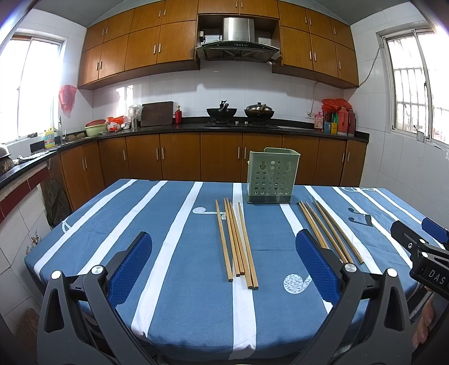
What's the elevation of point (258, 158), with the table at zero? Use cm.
12.7 centimetres.
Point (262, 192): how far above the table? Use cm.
3.3 centimetres.
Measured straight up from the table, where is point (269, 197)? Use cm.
1.8 centimetres.
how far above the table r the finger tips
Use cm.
14.4 centimetres.
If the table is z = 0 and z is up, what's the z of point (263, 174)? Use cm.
8.5 centimetres.
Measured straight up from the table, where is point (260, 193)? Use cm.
2.9 centimetres.
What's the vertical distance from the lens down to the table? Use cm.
22.4 centimetres.
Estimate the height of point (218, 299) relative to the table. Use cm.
0.0 centimetres.
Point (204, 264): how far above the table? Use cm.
0.0 centimetres.
